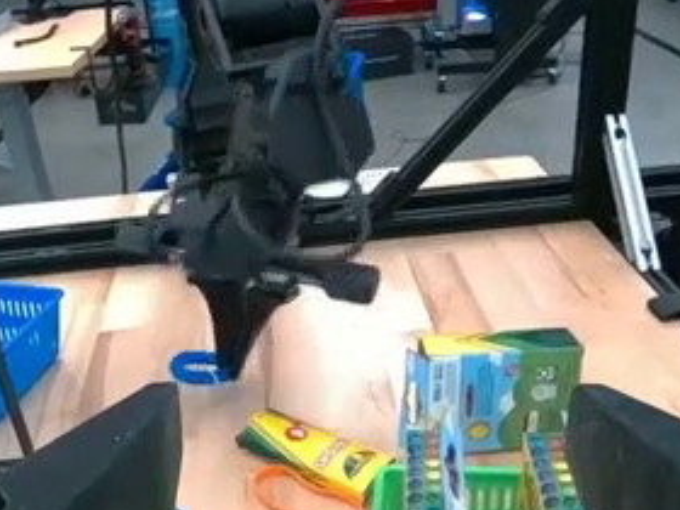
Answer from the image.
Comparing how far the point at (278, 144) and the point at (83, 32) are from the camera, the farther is the point at (83, 32).
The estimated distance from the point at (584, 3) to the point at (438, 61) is 3481 millimetres.
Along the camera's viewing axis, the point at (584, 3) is 704 millimetres out.
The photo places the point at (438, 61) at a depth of 4088 millimetres.
